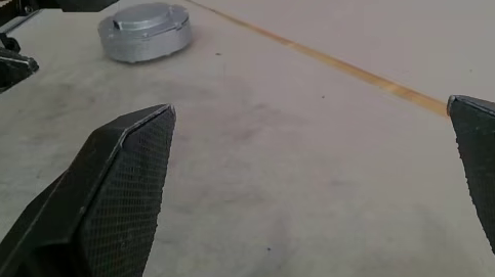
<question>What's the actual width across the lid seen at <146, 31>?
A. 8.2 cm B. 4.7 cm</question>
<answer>A</answer>
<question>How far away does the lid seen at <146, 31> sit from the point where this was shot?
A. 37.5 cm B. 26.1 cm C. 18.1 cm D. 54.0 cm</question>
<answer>A</answer>
